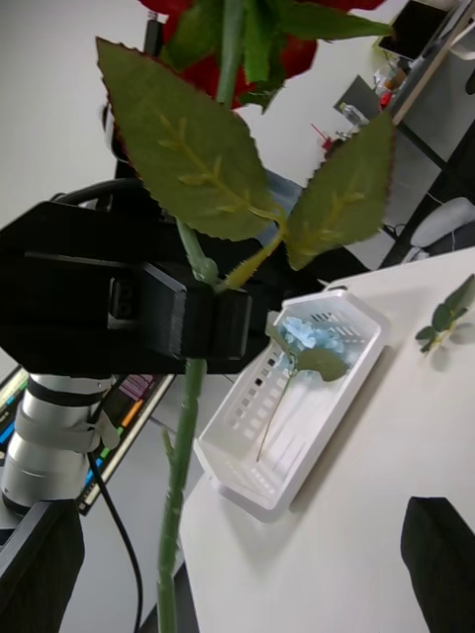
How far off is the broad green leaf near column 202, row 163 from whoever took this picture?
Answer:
103 mm
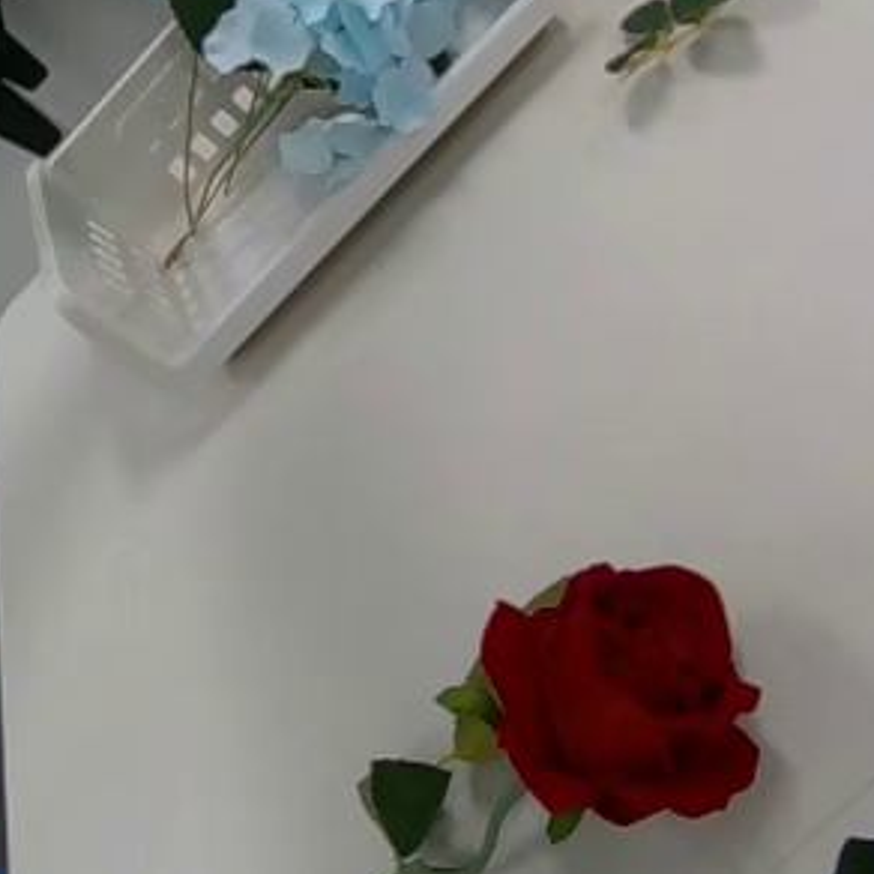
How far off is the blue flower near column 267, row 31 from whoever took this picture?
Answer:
650 mm
